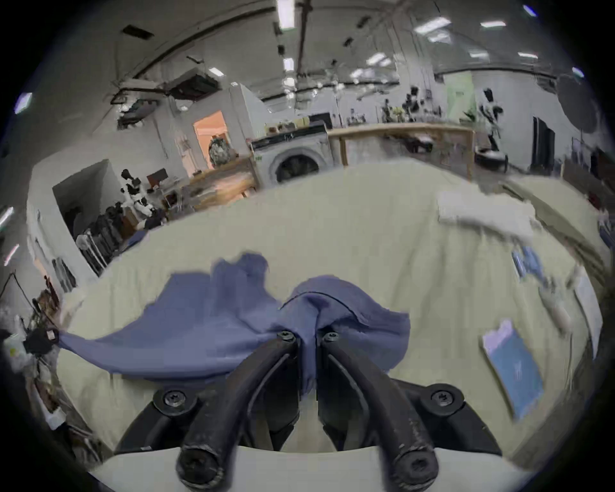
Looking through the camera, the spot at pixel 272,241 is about 0.469 m away.
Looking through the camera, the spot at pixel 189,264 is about 0.479 m away.
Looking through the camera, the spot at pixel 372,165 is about 0.842 m away.
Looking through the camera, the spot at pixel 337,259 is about 0.356 m away.
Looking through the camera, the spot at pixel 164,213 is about 3.067 m away.
